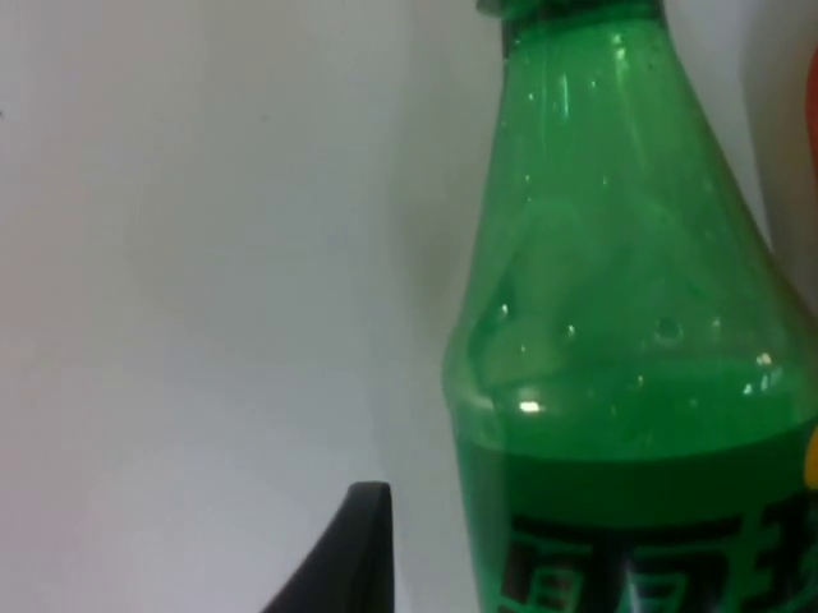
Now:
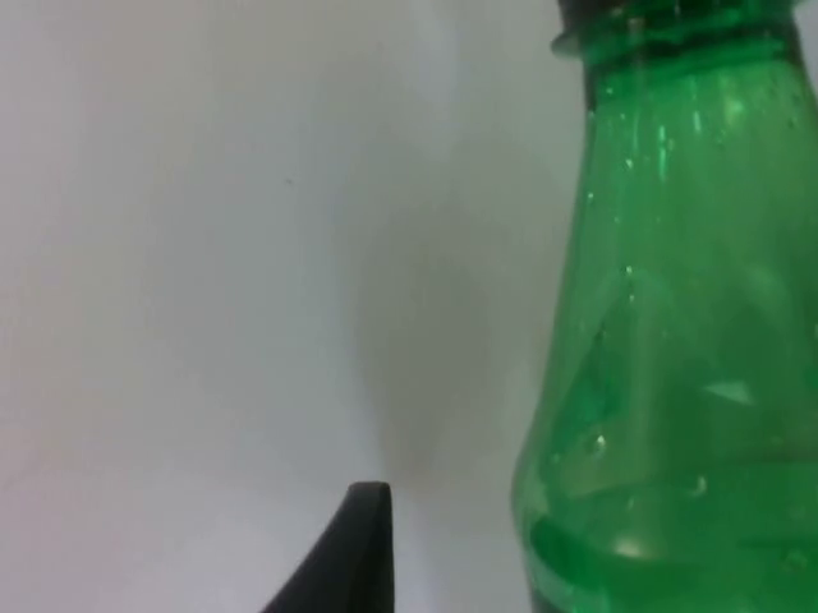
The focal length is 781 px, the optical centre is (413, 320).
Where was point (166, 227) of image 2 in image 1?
[160, 155]
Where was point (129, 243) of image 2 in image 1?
[128, 167]
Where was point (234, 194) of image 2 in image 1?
[219, 128]
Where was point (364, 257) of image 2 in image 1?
[331, 185]
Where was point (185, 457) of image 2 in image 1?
[175, 355]
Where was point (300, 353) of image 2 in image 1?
[275, 266]
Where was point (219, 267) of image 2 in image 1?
[205, 191]
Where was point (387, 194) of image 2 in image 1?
[351, 131]
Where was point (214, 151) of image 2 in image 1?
[202, 89]
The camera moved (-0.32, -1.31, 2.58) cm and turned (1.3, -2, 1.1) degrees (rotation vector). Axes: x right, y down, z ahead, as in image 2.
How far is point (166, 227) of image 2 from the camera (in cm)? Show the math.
Same point in image 1: (160, 155)
Lens distortion: small
Corrected for the turn = (160, 155) rotated by (-1.3, 2, -1.1) degrees = (188, 180)
Disparity in y = 180 - 227 = -47 px
Pixels from centre = 180 - 320 = -140 px
Depth = (focal length × move down - pixels from centre × move ahead) / disparity = (781 × (-1.31) - (-140) × 2.58) / (-47) = (-1023.11 - (-361.2)) / (-47) = -661.91 / (-47) = 14.1 cm
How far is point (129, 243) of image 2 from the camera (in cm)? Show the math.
Same point in image 1: (128, 167)
Lens distortion: small
Corrected for the turn = (128, 167) rotated by (-1.3, 2, -1.1) degrees = (157, 192)
Disparity in y = 192 - 243 = -51 px
Pixels from centre = 192 - 320 = -128 px
Depth = (focal length × move down - pixels from centre × move ahead) / disparity = (781 × (-1.31) - (-128) × 2.58) / (-51) = (-1023.11 - (-330.24)) / (-51) = -692.87 / (-51) = 13.6 cm
